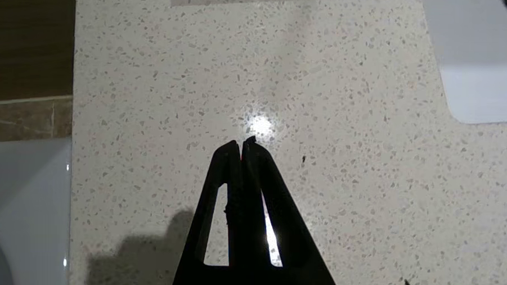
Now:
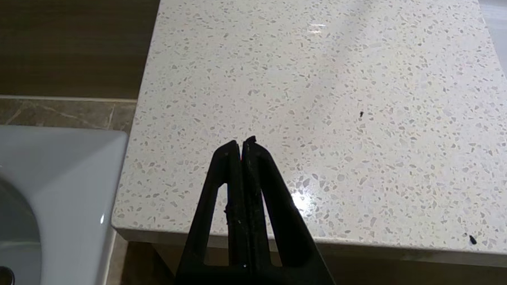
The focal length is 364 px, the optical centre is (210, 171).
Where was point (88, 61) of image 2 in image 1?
[12, 70]
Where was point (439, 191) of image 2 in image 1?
[378, 237]
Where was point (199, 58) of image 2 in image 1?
[129, 107]
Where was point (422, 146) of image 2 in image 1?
[363, 190]
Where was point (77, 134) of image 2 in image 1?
[20, 148]
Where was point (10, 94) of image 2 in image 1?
out of view
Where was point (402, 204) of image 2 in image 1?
[344, 256]
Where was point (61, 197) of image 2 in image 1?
[18, 221]
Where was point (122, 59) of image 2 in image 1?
[50, 64]
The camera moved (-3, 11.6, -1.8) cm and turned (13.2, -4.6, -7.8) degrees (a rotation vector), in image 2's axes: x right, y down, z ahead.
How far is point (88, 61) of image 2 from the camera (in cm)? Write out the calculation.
Match in image 1: (12, 70)
Lens distortion: small
Corrected for the turn = (12, 70) rotated by (-13.2, 4.6, 7.8) degrees = (64, 136)
Disparity in y = 136 - 61 = 75 px
Pixels from centre = 136 - 171 = -35 px
Depth = (focal length × move down - pixels from centre × move ahead) / disparity = (364 × 11.6 - (-35) × (-1.8)) / 75 = (4222.4 - 63) / 75 = 4159.4 / 75 = 55.5 cm
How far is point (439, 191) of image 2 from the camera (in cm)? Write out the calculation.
Match in image 1: (378, 237)
Lens distortion: small
Corrected for the turn = (378, 237) rotated by (-13.2, 4.6, 7.8) degrees = (413, 362)
Disparity in y = 362 - 191 = 171 px
Pixels from centre = 362 - 171 = 191 px
Depth = (focal length × move down - pixels from centre × move ahead) / disparity = (364 × 11.6 - 191 × (-1.8)) / 171 = (4222.4 - (-343.8)) / 171 = 4566.2 / 171 = 26.7 cm
